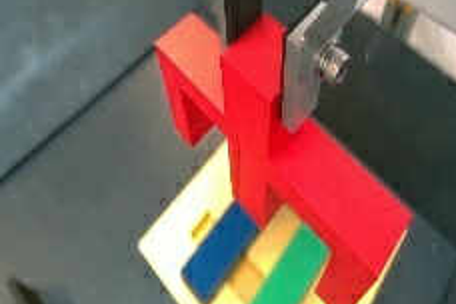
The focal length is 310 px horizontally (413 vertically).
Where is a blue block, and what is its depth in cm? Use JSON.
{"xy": [221, 247], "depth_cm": 33.8}
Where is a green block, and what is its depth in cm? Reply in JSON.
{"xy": [279, 287], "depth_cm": 32.2}
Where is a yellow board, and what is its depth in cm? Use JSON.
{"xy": [177, 249], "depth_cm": 36.3}
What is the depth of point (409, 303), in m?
0.40
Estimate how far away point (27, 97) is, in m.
0.46
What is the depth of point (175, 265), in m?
0.35
